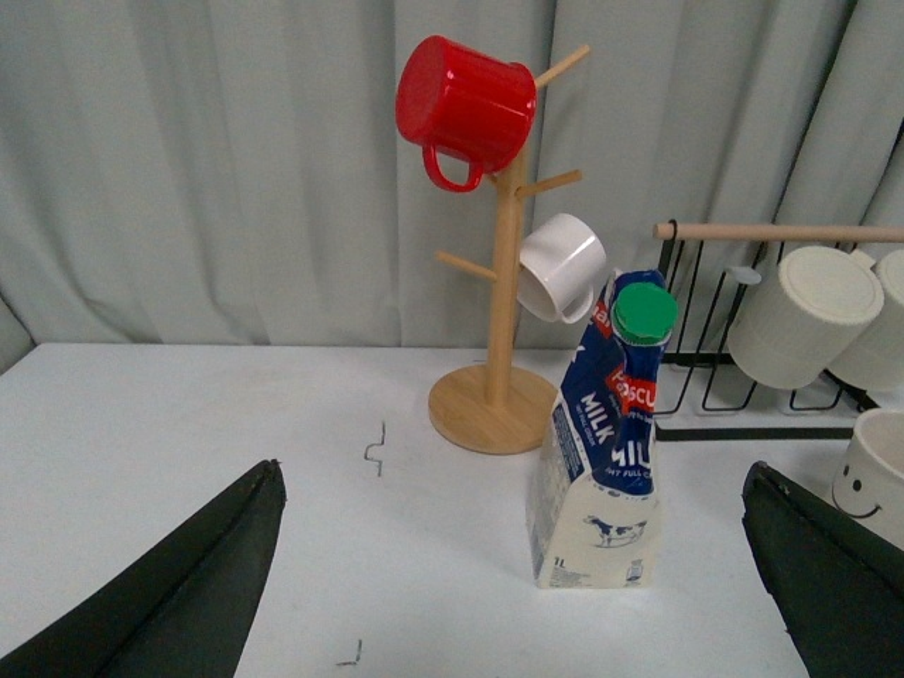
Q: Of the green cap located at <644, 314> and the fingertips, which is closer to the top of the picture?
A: The green cap located at <644, 314>
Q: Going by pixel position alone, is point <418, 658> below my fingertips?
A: Yes
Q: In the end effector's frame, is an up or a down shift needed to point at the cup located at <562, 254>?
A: Down
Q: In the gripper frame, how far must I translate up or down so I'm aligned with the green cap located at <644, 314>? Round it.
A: Down by 6 centimetres
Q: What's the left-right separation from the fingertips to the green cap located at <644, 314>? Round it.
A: Right by 9 centimetres
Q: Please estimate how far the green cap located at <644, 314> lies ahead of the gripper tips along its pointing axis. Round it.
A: Approximately 17 centimetres
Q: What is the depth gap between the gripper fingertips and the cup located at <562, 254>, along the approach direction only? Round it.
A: Approximately 37 centimetres
